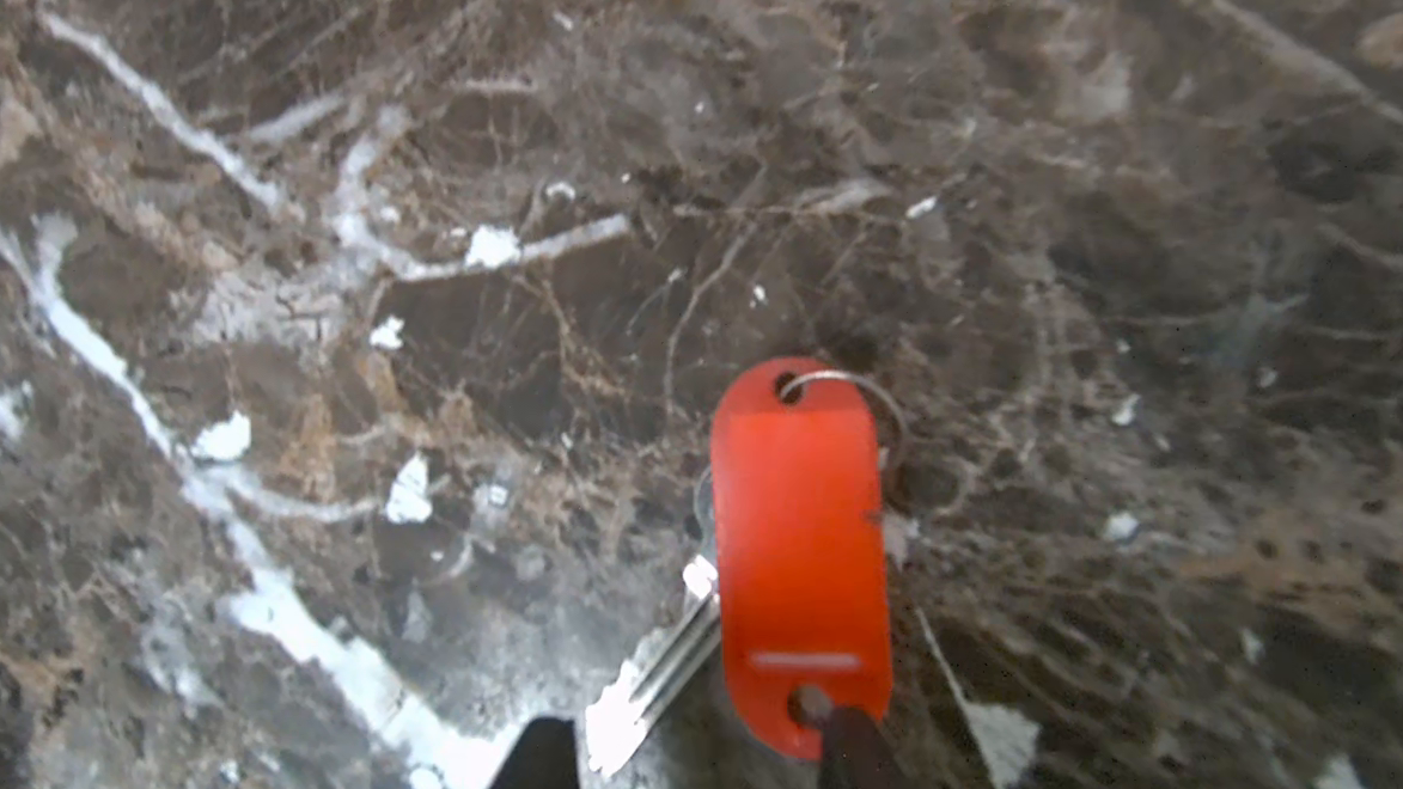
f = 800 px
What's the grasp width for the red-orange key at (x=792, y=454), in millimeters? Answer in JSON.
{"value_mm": 21}
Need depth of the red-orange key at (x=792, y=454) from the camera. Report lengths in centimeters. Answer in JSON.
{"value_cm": 10.3}
